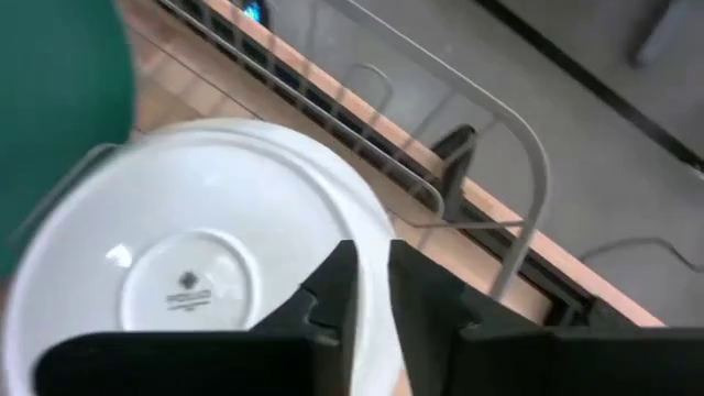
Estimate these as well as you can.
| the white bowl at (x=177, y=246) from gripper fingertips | 12.7 cm. |
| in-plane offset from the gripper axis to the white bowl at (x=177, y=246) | Left 10.1 cm, then down 3.4 cm. |
